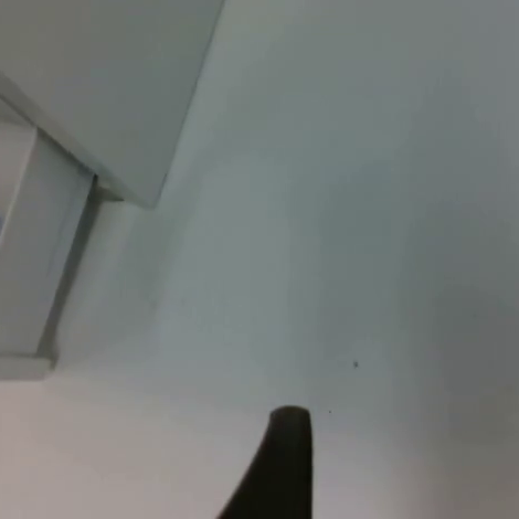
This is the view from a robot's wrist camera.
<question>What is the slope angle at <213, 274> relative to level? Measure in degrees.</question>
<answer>0</answer>
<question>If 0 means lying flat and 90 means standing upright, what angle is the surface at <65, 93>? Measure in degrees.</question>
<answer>89</answer>
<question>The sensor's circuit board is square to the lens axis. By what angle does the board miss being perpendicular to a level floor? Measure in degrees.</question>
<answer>70</answer>
